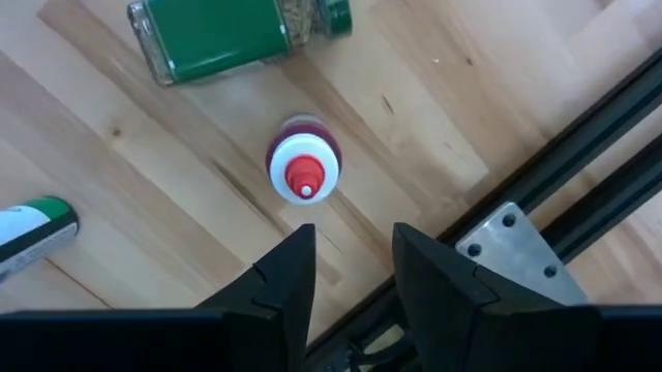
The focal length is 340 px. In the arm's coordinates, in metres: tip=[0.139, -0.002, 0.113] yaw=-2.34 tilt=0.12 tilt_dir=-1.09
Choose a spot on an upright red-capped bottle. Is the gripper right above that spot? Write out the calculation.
Upright red-capped bottle: pixel (303, 172)
Spot straight below the gripper: (337, 167)
Error right in the image ≈ -0.020 m
Error up in the image ≈ 0.011 m
Image right, in the arm's axes = (cos(yaw), sin(yaw)) = (cos(-2.34), sin(-2.34)) = (-0.696, -0.718)
Image up, in the arm's axes = (-sin(yaw), cos(yaw)) = (0.718, -0.696)
Move = error right · image right + error up · image up = -0.020 · (-0.696, -0.718) + 0.011 · (0.718, -0.696) = (0.022, 0.007) m
Target = tip + move = (0.139, -0.002) + (0.022, 0.007) = (0.161, 0.005) m
Length of the move = √(0.022² + 0.007²) = 0.023 m
Lined up (within 0.02 m)? 0.023 ≥ 0.02, so no
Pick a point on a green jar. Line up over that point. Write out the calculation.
Green jar: pixel (238, 31)
Spot straight below the gripper: (337, 167)
Error right in the image ≈ -0.051 m
Error up in the image ≈ 0.077 m
Image right, in the arm's axes = (cos(yaw), sin(yaw)) = (cos(-2.34), sin(-2.34)) = (-0.696, -0.718)
Image up, in the arm's axes = (-sin(yaw), cos(yaw)) = (0.718, -0.696)
Move = error right · image right + error up · image up = -0.051 · (-0.696, -0.718) + 0.077 · (0.718, -0.696) = (0.091, -0.017) m
Target = tip + move = (0.139, -0.002) + (0.091, -0.017) = (0.230, -0.019) m
Length of the move = √(0.091² + (-0.017)²) = 0.093 m
Lined up before the move (within 0.02 m)? 0.093 ≥ 0.02, so no
